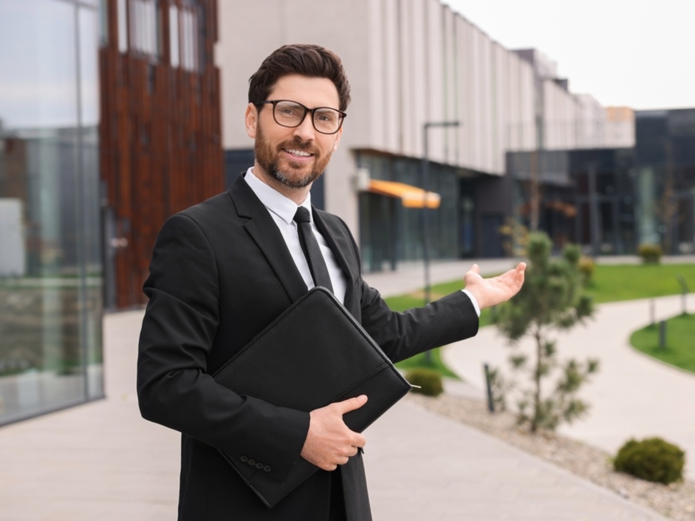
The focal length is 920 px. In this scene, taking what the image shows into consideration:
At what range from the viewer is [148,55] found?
817 inches

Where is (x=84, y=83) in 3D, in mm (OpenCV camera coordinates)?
(-2893, -1952, 10173)

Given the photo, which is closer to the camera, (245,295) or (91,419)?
(245,295)

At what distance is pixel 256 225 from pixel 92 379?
28.7 feet

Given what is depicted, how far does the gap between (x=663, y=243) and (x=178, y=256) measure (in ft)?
148

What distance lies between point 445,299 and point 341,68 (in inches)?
26.6

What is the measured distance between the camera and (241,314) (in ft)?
6.63

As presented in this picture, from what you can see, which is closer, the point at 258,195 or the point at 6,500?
the point at 258,195

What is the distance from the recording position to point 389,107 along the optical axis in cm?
3115

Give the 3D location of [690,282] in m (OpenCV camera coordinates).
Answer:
(11.02, 0.72, 29.41)

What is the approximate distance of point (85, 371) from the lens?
10.1 metres

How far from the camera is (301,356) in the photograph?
6.47 feet

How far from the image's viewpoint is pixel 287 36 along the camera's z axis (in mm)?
29807

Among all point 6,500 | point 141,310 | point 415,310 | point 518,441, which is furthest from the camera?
point 141,310

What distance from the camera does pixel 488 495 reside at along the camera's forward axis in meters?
6.34

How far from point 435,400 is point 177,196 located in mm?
12411

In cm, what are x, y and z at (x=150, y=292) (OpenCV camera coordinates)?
(-42, 7, 196)

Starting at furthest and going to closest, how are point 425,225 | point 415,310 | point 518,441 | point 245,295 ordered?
point 425,225
point 518,441
point 415,310
point 245,295

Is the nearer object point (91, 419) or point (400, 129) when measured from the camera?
point (91, 419)

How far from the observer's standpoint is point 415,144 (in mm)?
34146

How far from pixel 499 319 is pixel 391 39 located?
23.0m

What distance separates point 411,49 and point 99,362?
83.4ft

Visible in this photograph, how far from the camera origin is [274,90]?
7.02 feet
